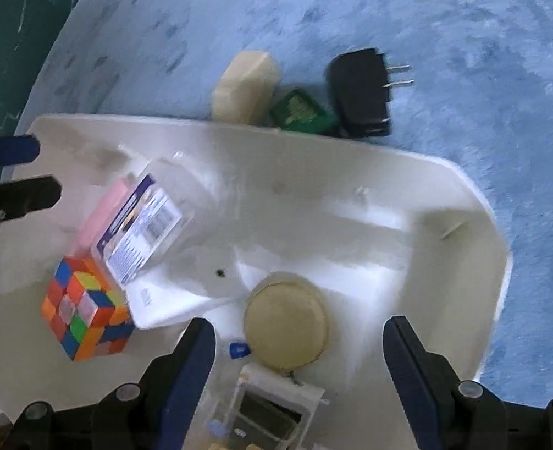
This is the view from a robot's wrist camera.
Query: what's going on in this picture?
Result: a gripper is over a white bin holding a colorful puzzle cube, a round tan object and other small items, with a few more things on the blue surface outside it.
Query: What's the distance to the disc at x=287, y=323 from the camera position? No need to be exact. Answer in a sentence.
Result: Its depth is about 187 millimeters.
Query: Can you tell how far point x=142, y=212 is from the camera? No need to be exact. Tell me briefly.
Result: 211 millimeters.
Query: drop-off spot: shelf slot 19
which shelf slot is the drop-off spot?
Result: slot 19
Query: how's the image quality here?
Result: it's a bit soft and grainy, but the main objects are still easy to make out.
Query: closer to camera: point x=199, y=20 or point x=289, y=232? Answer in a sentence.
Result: Pretty sure it's point x=289, y=232.
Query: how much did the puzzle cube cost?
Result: can't tell from the photo
